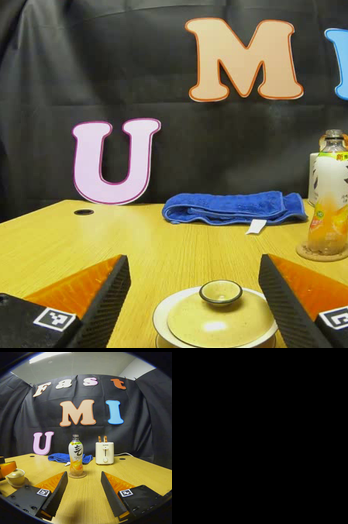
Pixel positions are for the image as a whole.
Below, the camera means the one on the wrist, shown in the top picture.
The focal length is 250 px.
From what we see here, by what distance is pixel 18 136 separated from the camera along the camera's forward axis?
0.70m

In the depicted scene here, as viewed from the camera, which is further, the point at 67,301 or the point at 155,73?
the point at 155,73

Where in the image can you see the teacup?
(215, 328)

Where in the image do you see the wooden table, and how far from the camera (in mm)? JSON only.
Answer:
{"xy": [25, 257], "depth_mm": 308}

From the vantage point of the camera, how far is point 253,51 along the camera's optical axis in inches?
25.20

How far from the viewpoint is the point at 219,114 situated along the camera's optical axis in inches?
27.20

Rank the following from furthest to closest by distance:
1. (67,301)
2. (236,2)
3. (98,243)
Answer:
(236,2) > (98,243) > (67,301)

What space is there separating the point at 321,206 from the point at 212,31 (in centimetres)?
66.1

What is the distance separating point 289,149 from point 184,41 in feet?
1.64

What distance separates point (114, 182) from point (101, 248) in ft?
1.33

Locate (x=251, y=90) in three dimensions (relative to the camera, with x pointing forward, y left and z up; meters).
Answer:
(0.666, -0.227, 0.276)

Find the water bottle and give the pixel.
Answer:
(332, 198)

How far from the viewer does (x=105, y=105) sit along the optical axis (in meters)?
0.73

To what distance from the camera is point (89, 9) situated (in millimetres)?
682

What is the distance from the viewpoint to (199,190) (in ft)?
2.43

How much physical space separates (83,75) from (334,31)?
2.888 feet

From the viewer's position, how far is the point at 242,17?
62.6 cm

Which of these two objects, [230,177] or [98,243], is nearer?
[98,243]

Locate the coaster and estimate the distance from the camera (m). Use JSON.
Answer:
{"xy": [322, 251], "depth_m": 0.296}

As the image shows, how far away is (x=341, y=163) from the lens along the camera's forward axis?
268 millimetres

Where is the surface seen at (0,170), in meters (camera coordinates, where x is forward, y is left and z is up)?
(0.690, 0.587, -0.002)
